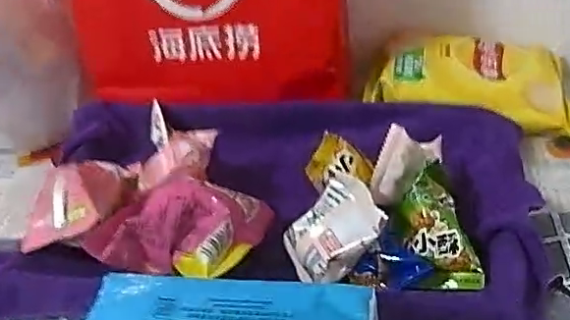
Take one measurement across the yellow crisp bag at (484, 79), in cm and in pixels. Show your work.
Real size: about 16.5 cm
Edges: (385, 60), (567, 96)
Size in pixels = sqrt((567 - 385)^2 + (96 - 60)^2) = 186 px
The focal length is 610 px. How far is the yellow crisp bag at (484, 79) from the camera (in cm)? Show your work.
Distance = focal length * real size / size in pixels = 610 * 16.5 / 186 = 54.1 cm
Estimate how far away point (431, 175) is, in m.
0.395
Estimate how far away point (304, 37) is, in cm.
46.1
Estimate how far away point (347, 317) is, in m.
0.299
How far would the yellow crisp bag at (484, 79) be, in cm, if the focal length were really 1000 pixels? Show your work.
Distance = focal length * real size / size in pixels = 1000 * 16.5 / 186 = 88.7 cm
